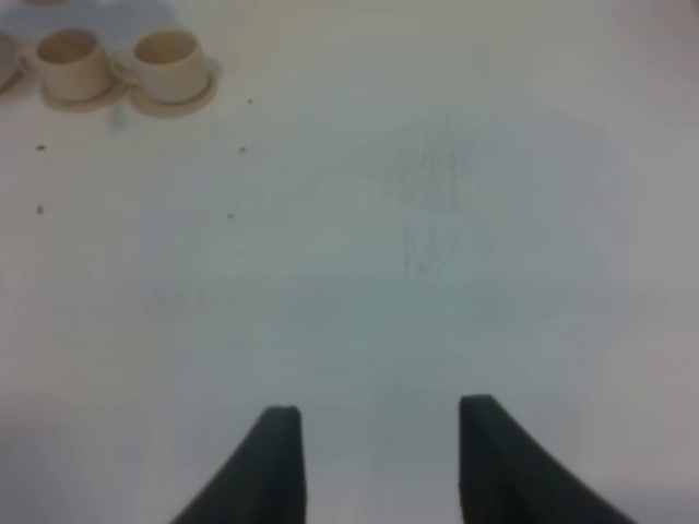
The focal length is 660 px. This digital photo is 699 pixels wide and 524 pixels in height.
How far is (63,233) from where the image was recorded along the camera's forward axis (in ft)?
1.421

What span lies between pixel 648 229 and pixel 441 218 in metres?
0.128

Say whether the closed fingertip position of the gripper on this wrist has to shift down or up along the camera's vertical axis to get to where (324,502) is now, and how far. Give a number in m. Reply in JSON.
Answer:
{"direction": "down", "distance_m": 0.082}

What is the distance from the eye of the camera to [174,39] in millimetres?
506

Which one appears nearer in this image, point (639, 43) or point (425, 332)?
point (425, 332)

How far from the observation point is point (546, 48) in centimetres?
54.1

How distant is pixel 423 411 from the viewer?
1.132 ft

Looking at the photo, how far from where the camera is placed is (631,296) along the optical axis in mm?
385

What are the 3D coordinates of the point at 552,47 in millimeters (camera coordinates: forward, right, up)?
(542, 167, 179)

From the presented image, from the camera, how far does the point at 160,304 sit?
0.394m

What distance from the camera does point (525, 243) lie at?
414 millimetres

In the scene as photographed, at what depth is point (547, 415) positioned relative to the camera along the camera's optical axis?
340 mm

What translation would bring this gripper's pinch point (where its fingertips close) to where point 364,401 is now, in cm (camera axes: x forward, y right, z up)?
(23.0, 0.4, -4.1)

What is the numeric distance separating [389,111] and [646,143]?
0.184 m

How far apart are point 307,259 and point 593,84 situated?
0.272 meters

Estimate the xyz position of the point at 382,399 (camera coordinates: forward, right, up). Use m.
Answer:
(0.351, 0.019, -0.071)

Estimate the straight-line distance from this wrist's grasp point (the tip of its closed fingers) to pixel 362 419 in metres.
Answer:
0.229

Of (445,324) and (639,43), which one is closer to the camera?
(445,324)

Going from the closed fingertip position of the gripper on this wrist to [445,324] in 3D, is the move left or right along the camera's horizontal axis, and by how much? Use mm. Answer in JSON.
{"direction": "right", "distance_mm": 52}

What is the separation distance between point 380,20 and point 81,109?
259 millimetres

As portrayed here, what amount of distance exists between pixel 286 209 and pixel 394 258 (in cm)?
8.3

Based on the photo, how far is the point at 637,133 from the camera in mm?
475

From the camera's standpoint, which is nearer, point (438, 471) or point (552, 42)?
point (438, 471)

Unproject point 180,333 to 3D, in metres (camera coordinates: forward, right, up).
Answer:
(0.381, -0.096, -0.039)

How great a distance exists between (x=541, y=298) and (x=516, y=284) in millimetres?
17
